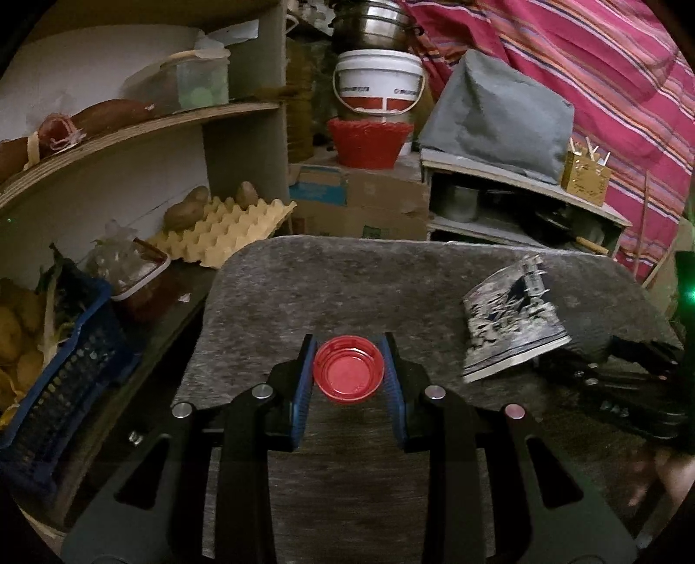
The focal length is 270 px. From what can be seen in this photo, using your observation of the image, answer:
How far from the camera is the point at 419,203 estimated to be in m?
0.588

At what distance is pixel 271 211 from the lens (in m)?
0.614

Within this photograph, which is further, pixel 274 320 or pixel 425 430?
pixel 274 320

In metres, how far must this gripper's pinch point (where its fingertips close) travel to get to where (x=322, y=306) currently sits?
0.137

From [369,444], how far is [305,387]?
0.365 feet

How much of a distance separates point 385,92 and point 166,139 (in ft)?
2.112

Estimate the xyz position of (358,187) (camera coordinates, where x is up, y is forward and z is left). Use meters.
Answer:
(0.218, 0.625, -0.026)

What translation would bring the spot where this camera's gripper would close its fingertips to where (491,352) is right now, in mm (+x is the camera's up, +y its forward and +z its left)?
(-24, 51, -112)

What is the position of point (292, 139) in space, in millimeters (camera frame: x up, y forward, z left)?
(385, 669, 155)

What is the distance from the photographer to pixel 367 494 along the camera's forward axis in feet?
0.421

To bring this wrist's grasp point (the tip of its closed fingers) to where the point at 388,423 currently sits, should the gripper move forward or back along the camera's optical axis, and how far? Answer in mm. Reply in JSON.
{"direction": "forward", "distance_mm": 41}

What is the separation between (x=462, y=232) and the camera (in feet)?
2.527

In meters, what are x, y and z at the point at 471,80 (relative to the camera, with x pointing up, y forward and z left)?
(0.586, 0.575, -0.368)

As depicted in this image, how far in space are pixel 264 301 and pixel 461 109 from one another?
82.9 centimetres

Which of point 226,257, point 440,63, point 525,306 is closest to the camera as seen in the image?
point 525,306

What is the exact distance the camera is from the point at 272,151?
1.938ft

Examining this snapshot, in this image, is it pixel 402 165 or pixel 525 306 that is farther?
pixel 402 165

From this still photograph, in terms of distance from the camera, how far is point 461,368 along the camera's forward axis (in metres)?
0.210

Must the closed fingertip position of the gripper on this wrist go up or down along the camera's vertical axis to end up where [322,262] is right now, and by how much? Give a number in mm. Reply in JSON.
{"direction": "up", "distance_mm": 53}

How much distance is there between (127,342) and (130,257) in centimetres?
15.1

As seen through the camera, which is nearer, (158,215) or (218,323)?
(218,323)

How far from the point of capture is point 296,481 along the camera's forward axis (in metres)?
0.133

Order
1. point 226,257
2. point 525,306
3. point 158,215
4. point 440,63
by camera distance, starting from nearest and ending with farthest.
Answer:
point 525,306
point 226,257
point 158,215
point 440,63

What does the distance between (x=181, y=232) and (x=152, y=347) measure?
300mm

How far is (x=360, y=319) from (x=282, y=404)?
182 mm

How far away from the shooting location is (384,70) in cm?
64.1

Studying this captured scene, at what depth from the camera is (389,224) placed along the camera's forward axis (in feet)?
2.092
